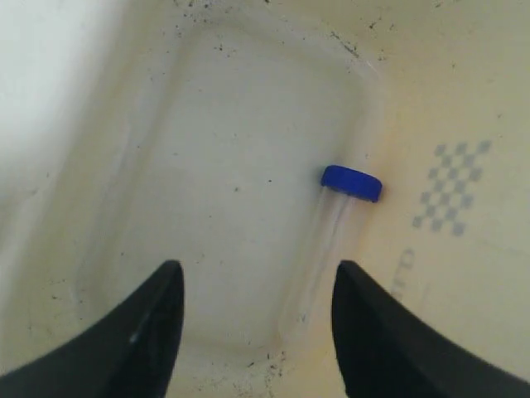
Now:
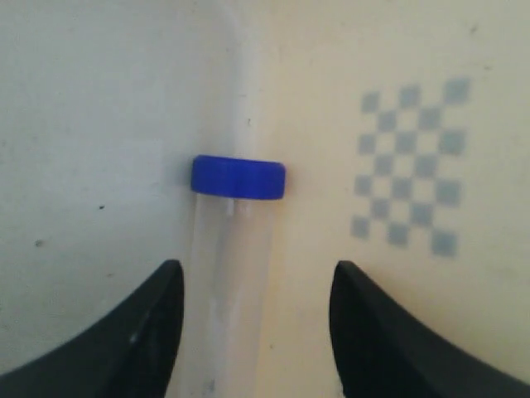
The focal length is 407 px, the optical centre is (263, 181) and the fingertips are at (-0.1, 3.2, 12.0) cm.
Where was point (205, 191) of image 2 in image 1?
[328, 185]
